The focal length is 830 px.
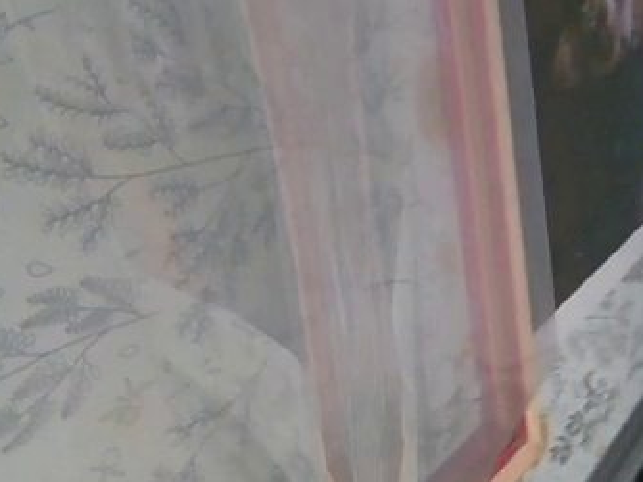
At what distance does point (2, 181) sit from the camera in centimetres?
20.6

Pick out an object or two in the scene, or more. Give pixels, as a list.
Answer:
- thin clear pane [298, 131]

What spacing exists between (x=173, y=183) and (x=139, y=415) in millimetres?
68

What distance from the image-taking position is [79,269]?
0.223 meters

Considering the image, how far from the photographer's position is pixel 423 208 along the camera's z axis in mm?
349

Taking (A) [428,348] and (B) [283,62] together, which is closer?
(B) [283,62]

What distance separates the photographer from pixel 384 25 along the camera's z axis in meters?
0.323

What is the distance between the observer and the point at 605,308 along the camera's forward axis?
51.2 cm

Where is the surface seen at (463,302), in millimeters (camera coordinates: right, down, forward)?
(65, 28, 378)

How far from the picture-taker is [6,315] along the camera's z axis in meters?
0.207

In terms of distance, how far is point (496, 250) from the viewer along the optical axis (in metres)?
0.379

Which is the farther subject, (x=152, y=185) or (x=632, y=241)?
(x=632, y=241)

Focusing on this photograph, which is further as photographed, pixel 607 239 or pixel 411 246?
pixel 607 239

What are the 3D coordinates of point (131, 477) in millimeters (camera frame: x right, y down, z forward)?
(-55, 68, 237)

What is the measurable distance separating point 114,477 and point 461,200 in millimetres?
202

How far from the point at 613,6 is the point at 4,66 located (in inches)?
14.92

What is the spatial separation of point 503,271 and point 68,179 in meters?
0.223

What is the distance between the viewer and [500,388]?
0.404 meters
